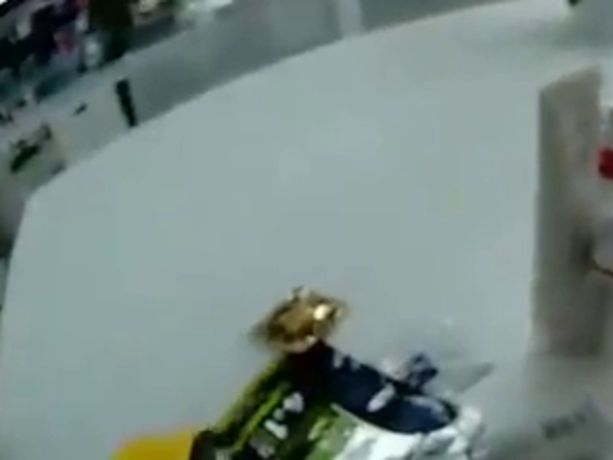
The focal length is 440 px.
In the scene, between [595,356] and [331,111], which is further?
[331,111]

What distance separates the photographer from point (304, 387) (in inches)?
11.78

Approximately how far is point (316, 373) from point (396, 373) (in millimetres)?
58

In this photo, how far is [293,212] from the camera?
0.490 meters

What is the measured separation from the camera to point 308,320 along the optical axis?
35.2cm

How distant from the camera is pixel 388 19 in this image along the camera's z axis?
3.108m

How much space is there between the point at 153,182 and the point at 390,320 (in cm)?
50.1

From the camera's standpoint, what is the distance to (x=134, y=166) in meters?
0.786

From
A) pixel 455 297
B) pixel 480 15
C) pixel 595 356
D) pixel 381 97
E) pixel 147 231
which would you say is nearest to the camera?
pixel 595 356

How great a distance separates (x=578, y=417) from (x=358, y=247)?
25.4 centimetres

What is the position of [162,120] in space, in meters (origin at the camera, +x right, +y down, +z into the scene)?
(-0.352, -0.248, 0.987)

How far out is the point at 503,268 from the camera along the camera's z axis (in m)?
0.333

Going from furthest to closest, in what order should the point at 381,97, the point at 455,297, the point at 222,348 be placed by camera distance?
the point at 381,97 → the point at 222,348 → the point at 455,297

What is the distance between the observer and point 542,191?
0.189 meters

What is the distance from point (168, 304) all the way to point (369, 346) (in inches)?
8.60

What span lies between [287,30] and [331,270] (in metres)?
1.727

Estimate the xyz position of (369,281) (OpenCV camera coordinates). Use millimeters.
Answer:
(52, 43, 370)

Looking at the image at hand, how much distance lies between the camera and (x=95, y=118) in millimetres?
2025

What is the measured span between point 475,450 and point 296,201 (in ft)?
1.167

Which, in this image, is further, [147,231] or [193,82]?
[193,82]

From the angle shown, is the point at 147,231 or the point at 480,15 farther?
the point at 480,15

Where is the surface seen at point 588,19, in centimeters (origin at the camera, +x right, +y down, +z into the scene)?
(60.7, -50.4, 78.6)

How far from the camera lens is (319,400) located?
287mm
